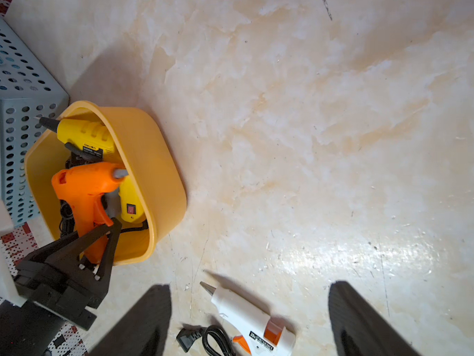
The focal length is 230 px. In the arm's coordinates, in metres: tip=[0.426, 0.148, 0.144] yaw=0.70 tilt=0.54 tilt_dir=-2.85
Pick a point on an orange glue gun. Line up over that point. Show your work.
Orange glue gun: pixel (80, 184)
Going straight down, the gripper lands at: (319, 193)
Gap right in the image ≈ -0.239 m
Gap up in the image ≈ -0.008 m (as if seen from straight overhead; perspective puts the point's pixel above the landing spot)
Image right, in the arm's axes = (cos(yaw), sin(yaw)) = (cos(0.70), sin(0.70)) = (0.765, 0.644)
Image up, in the arm's axes = (-sin(yaw), cos(yaw)) = (-0.644, 0.765)
Move = gap right · image right + gap up · image up = -0.239 · (0.765, 0.644) + (-0.008) · (-0.644, 0.765) = (-0.178, -0.160) m
Target = tip + move = (0.426, 0.148) + (-0.178, -0.160) = (0.248, -0.012) m
Length of the move = √((-0.178)² + (-0.160)²) = 0.239 m
Lined up to begin with (within 0.02 m)? 0.239 ≥ 0.02, so no
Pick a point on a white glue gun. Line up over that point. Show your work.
White glue gun: pixel (266, 339)
Going straight down, the gripper lands at: (319, 193)
Gap right in the image ≈ -0.041 m
Gap up in the image ≈ -0.164 m
Image right, in the arm's axes = (cos(yaw), sin(yaw)) = (cos(0.70), sin(0.70)) = (0.765, 0.644)
Image up, in the arm's axes = (-sin(yaw), cos(yaw)) = (-0.644, 0.765)
Move = gap right · image right + gap up · image up = -0.041 · (0.765, 0.644) + (-0.164) · (-0.644, 0.765) = (0.074, -0.152) m
Target = tip + move = (0.426, 0.148) + (0.074, -0.152) = (0.500, -0.004) m
Length of the move = √(0.074² + (-0.152)²) = 0.169 m
Lined up to begin with (within 0.02 m)? 0.169 ≥ 0.02, so no
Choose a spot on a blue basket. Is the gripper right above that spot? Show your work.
Blue basket: pixel (27, 92)
Going straight down, the gripper lands at: (319, 193)
Gap right in the image ≈ -0.362 m
Gap up in the image ≈ 0.084 m
Image right, in the arm's axes = (cos(yaw), sin(yaw)) = (cos(0.70), sin(0.70)) = (0.765, 0.644)
Image up, in the arm's axes = (-sin(yaw), cos(yaw)) = (-0.644, 0.765)
Move = gap right · image right + gap up · image up = -0.362 · (0.765, 0.644) + 0.084 · (-0.644, 0.765) = (-0.331, -0.169) m
Target = tip + move = (0.426, 0.148) + (-0.331, -0.169) = (0.095, -0.021) m
Length of the move = √((-0.331)² + (-0.169)²) = 0.372 m
Lined up (within 0.02 m)? 0.372 ≥ 0.02, so no
